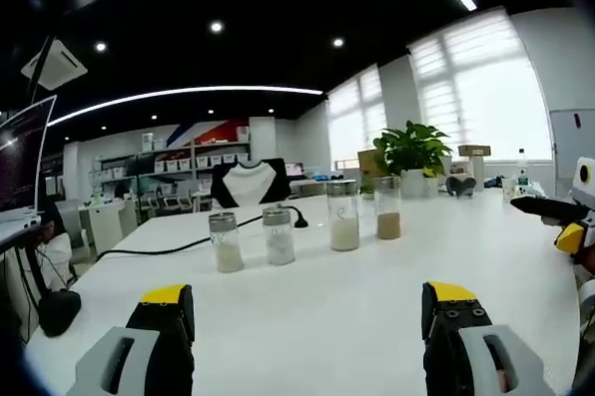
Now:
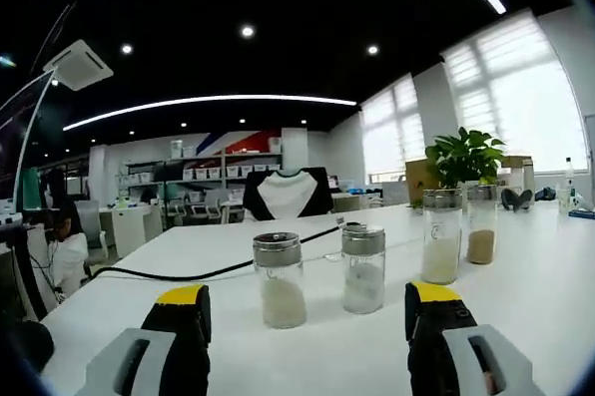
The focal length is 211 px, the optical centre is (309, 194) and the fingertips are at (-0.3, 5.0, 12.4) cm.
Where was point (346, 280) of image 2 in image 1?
[269, 244]
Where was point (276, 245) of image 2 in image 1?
[221, 219]
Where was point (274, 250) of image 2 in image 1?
[220, 222]
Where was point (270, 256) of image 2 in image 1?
[218, 226]
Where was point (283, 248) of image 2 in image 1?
[225, 220]
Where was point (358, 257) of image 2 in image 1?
[272, 227]
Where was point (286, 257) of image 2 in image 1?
[228, 226]
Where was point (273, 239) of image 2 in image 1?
[220, 216]
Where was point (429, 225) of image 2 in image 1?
[336, 208]
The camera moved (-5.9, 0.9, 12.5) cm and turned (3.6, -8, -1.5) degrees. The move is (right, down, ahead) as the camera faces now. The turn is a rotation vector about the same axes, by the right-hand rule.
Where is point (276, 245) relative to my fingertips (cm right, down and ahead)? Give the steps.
Match in image 1: (221, 219)
Lens distortion: too large to triangulate
Estimated depth ≈ 16.9 cm
Right of the camera ≈ -2.8 cm
Down from the camera ≈ 4.2 cm
From the fingertips = (right, down, depth) - fingertips = (-2.8, 4.2, 16.9) - (-0.3, 5.0, 12.4) = (-2.5, -0.8, 4.5) cm
Is that point where the fingertips would close? no
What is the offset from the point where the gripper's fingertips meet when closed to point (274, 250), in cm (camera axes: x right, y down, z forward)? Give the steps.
Match in image 1: (220, 222)
Lens distortion: too large to triangulate
Estimated depth ≈ 16.9 cm
Right of the camera ≈ -2.9 cm
Down from the camera ≈ 4.7 cm
From the fingertips = (right, down, depth) - fingertips = (-2.9, 4.7, 16.9) - (-0.3, 5.0, 12.4) = (-2.6, -0.3, 4.5) cm
Is that point where the fingertips would close? no
